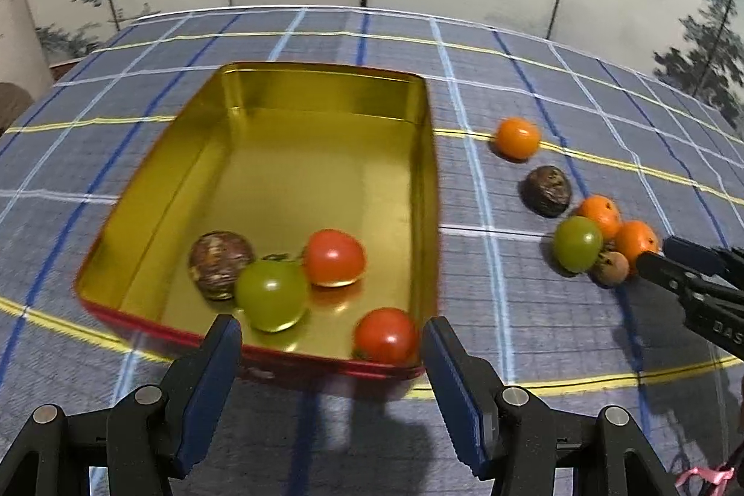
Query: Would the red tomato seen at <333, 262> go between two walls 6.3 centimeters apart?
Result: Yes.
Query: How much jaw opening does the green tomato seen at <269, 289> require? (Unit: cm)
Result: 3.6
Query: need distance the red tomato seen at <333, 262> to the green fruit seen at <577, 239>
(Unit: cm)
Result: 15.4
